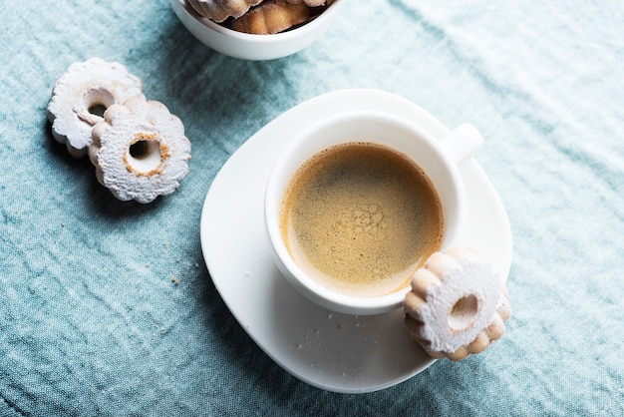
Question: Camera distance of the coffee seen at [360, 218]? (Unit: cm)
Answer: roughly 47.9 centimetres

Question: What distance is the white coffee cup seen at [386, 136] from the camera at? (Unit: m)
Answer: roughly 0.465 metres

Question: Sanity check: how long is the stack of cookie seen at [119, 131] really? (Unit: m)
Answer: roughly 0.073 metres

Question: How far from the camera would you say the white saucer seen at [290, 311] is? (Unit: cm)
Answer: roughly 47.0 centimetres

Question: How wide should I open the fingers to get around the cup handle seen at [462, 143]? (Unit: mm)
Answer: roughly 14 millimetres

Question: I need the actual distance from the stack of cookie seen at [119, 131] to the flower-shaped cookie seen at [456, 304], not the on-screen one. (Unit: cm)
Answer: roughly 16.9 centimetres

